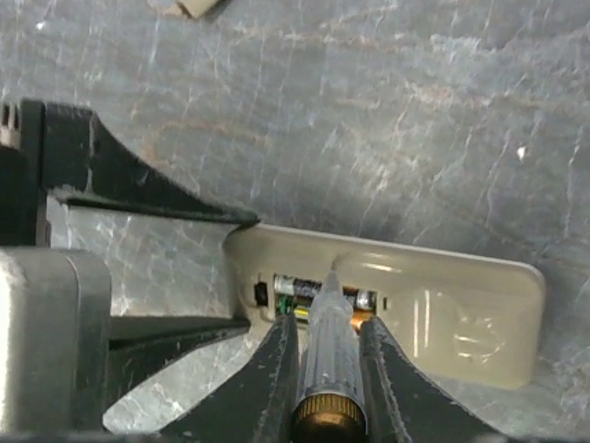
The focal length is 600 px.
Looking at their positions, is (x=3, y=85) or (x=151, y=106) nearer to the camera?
(x=151, y=106)

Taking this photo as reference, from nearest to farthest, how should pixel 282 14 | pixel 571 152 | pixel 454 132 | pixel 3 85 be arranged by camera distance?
pixel 571 152
pixel 454 132
pixel 282 14
pixel 3 85

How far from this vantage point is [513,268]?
0.215 meters

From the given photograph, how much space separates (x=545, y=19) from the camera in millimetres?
229

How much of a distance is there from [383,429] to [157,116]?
10.06 inches

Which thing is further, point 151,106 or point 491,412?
point 151,106

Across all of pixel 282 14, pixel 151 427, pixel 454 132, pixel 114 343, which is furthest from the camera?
pixel 151 427

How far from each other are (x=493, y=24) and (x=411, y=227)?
0.088 meters

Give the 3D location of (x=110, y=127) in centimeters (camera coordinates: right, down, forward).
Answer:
(-9.5, -4.9, 32.1)

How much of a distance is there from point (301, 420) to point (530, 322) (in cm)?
14.0

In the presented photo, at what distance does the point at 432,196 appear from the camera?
24.5 cm

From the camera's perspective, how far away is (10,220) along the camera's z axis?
0.527 ft

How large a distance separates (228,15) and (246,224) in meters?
0.105

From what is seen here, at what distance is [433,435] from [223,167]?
22.8 centimetres

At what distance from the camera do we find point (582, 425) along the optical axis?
0.704ft

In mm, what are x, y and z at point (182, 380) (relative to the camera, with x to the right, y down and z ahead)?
(-55, 79, 295)

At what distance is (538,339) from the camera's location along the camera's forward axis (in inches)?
8.73

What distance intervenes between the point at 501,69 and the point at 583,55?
3.1cm

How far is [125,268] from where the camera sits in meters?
0.313

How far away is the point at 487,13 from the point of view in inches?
9.40

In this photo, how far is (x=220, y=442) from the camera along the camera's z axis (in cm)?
7.3

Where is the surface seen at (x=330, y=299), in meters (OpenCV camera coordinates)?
(0.010, 0.020, 0.154)

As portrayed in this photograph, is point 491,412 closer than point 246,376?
No
